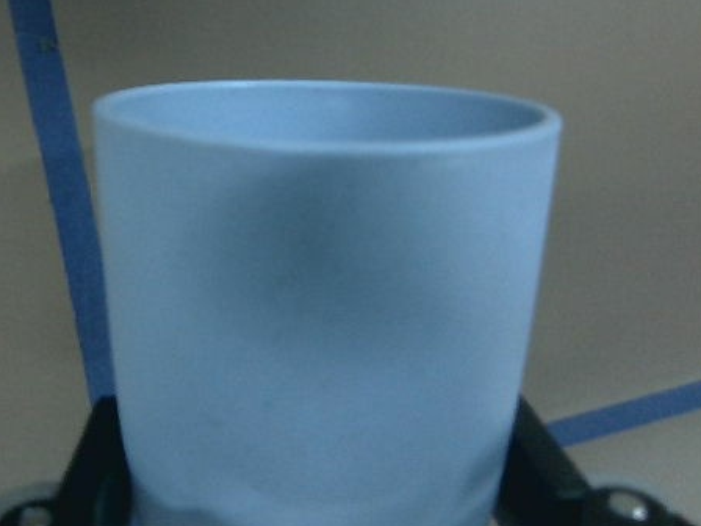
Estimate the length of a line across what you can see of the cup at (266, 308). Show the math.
Real size ≈ 8.5 cm
Edge pixels: (108, 308), (532, 308)
Size in the image = 532 - 108 = 424 px
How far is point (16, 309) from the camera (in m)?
0.193
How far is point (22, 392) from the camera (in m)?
0.196
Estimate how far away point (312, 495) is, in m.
0.122
